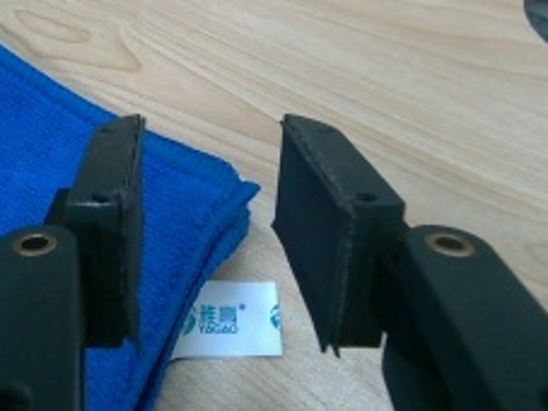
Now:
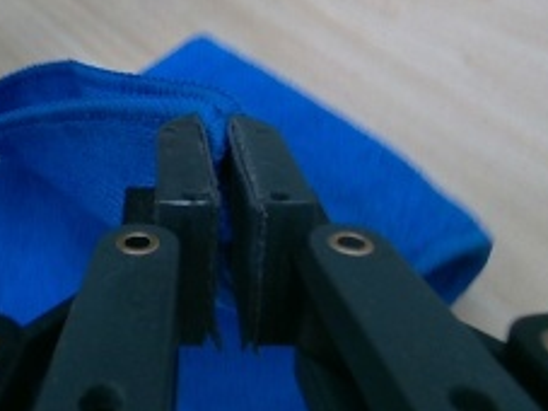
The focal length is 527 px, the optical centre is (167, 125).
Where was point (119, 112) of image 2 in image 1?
moved
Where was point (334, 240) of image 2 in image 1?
on the gripper
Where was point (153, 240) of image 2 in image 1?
on the gripper
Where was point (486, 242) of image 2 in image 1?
moved
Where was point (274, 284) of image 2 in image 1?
on the gripper
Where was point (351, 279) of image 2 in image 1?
on the gripper
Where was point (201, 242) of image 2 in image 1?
on the gripper
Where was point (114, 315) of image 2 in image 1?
on the gripper
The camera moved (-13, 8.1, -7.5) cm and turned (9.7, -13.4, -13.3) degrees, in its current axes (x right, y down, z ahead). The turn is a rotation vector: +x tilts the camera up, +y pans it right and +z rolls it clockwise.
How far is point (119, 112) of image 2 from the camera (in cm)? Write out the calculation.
Same point in image 1: it moved, so can't triangulate
Depth by eye ≈ 12.0 cm
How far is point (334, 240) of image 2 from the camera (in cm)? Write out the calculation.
Same point in image 1: it moves with the camera, so can't triangulate
Depth by eye ≈ 6.7 cm
